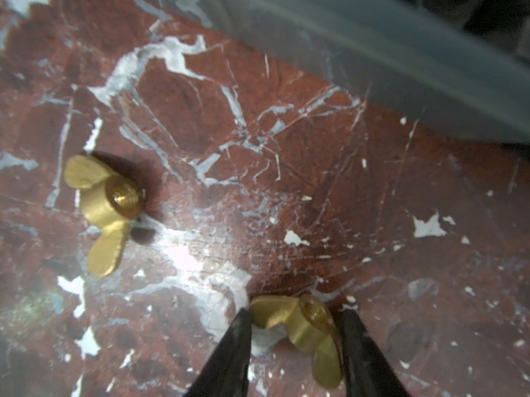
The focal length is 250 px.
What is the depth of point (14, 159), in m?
0.09
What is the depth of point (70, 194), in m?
0.09
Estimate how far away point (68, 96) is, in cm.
8.5
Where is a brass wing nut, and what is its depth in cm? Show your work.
Position in the image: (304, 329)
Opposite edges: (268, 295), (340, 362)
Size in the image = √((340 - 268)² + (362 - 295)²) = 98 px
True size ≈ 3.4 cm
Depth = focal length · true size / size in the image = 250 · 3.4 / 98 = 8.7 cm
